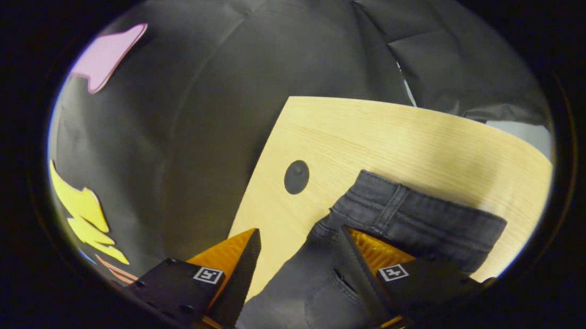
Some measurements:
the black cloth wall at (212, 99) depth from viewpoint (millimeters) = 262
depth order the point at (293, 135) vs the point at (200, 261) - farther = point at (293, 135)
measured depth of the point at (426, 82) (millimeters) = 410
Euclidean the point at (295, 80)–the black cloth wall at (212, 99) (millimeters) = 178
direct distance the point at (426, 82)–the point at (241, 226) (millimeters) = 794
